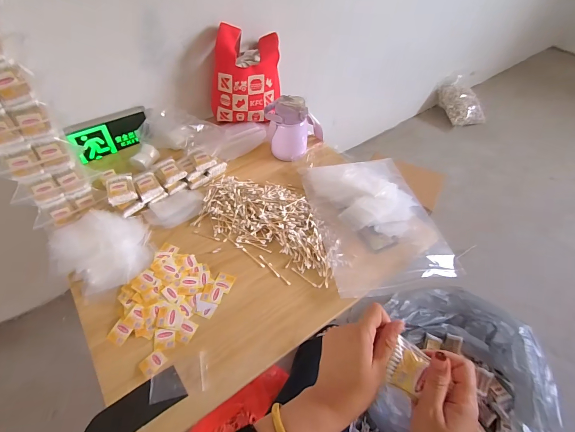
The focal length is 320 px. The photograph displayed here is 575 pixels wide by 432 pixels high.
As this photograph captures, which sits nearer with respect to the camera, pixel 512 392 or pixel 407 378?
pixel 407 378

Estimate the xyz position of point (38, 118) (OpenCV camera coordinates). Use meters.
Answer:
(-0.488, -0.191, 0.612)

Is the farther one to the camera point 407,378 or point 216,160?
point 216,160

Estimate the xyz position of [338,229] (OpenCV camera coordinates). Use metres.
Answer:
(0.126, 0.034, 0.783)

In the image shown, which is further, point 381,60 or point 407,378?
point 381,60

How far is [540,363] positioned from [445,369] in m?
0.851

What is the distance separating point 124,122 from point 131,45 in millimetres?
204

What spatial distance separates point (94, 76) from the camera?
0.833m

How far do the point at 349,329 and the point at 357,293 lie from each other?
31.2 centimetres

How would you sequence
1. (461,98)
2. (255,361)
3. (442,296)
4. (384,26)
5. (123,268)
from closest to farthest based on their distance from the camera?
1. (255,361)
2. (123,268)
3. (442,296)
4. (384,26)
5. (461,98)

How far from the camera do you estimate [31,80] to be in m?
0.588

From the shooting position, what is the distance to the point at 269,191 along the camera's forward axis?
80.7cm

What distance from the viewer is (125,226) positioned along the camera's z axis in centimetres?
73.2

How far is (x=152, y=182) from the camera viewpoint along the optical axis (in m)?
0.796

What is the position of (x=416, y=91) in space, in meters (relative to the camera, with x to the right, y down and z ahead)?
(0.744, -0.721, 1.829)

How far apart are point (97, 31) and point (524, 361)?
4.761 ft

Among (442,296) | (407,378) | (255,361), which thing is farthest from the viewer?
(442,296)

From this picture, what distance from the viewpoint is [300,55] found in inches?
58.70

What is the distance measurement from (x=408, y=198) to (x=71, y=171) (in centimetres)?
80.5

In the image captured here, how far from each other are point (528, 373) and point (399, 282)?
561 millimetres

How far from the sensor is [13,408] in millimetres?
959

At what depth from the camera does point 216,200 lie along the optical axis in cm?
79.9

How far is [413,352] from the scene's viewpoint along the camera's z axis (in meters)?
0.356
